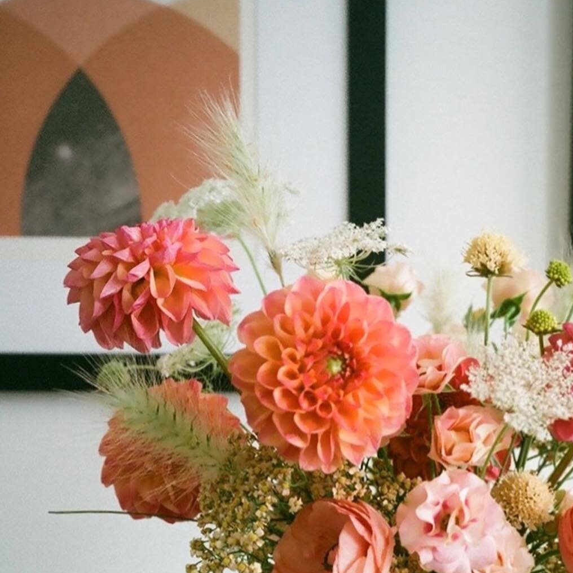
Prompt: Calculate the distance from the flower arrangement at pixel column 390, row 419 to the spot at column 26, row 13. [mm] A rough figure will do. Answer in JSON.
Response: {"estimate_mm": 610}

Prompt: Let me know the depth of the flower arrangement at pixel column 390, row 419. [mm] A rough figure will do. Answer in JSON.
Response: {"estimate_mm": 774}

Prompt: Does the gap between the lens and the pink dahlia at pixel column 324, row 373 exceed 1200 mm? Answer in JSON.
Response: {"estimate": false}

Prompt: How much distance separates the camera from the spot at column 369, row 78? [mm] A rough figure will do. Answer in JSON.
Response: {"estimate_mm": 1163}

Prompt: Please determine how far apart the spot at column 22, row 53 and the pink dahlia at pixel column 324, row 373 are. [mm] A rough figure will do. Answer in JSON.
Response: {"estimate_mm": 571}

Prompt: Quick one: depth of the spot at column 163, row 438? [mm] A rough figure will do. Answer in JSON.
Response: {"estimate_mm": 851}

Prompt: What distance is the spot at column 26, row 13 from the camera at? [mm] A rough figure will do. Answer in JSON.
Response: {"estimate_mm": 1168}

